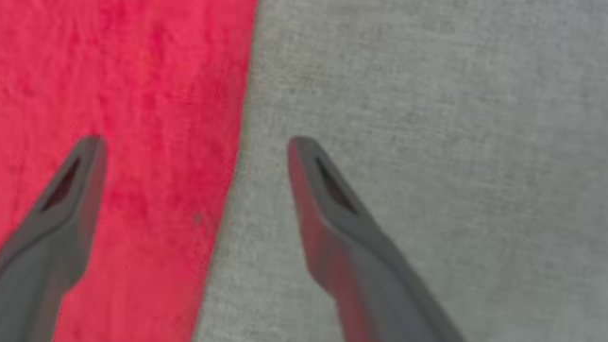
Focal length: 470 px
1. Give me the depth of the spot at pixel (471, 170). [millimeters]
181 millimeters.
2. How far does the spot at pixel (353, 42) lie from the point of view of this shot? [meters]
0.17 meters.
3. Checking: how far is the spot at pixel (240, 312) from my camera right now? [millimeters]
176 millimeters.
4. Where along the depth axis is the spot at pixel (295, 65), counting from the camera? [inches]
7 inches.
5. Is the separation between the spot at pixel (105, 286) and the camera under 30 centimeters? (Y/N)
Y.
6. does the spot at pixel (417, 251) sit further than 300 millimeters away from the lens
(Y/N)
N.
